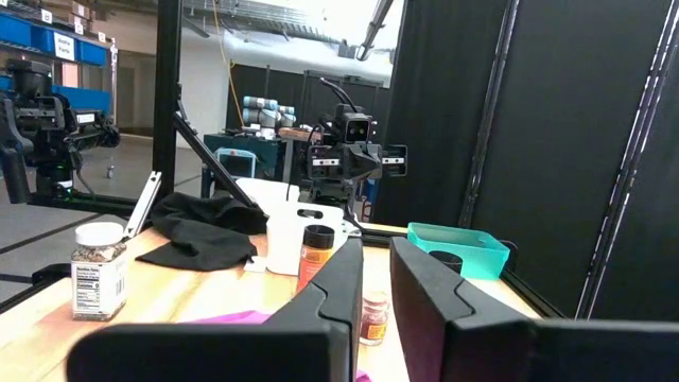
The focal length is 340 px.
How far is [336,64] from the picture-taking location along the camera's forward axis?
459.1 cm

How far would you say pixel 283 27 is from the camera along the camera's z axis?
443.3 cm

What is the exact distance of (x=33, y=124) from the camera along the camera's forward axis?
67.4 cm

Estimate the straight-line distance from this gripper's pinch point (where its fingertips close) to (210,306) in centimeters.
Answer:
42.1

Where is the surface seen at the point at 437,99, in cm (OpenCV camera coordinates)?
(42.2, -41.8, 152.3)

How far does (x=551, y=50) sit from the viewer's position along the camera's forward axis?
1305 millimetres

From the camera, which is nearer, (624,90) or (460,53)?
(624,90)

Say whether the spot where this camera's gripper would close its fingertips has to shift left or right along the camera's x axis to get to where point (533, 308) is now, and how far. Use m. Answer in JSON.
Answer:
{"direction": "right", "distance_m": 0.311}

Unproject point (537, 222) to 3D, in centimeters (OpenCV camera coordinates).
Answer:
(80.0, 12.0, 140.4)

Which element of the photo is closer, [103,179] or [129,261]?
[129,261]

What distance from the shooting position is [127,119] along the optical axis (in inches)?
173.79

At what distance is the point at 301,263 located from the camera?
1.590 ft

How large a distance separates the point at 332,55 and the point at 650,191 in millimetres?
3998

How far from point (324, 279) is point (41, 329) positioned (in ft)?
1.493

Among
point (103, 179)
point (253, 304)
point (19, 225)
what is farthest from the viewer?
point (103, 179)

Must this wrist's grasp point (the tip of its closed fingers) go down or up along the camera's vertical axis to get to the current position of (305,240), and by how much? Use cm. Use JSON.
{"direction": "down", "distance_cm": 4.7}

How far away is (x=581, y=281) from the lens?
4.627 ft

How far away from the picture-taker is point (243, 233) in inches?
27.05

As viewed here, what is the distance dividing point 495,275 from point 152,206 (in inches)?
27.77

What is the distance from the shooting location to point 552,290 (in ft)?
4.733

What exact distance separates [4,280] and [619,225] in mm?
3223

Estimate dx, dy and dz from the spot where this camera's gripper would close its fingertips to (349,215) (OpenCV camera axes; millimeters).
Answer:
(5, 33, 667)

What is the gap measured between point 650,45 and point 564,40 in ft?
0.849

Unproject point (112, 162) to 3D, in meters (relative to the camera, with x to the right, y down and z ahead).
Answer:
(-2.588, -0.342, 3.829)

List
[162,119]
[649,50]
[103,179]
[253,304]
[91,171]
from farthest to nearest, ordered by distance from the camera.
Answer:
[91,171], [103,179], [649,50], [162,119], [253,304]

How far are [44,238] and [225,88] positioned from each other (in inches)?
107.80
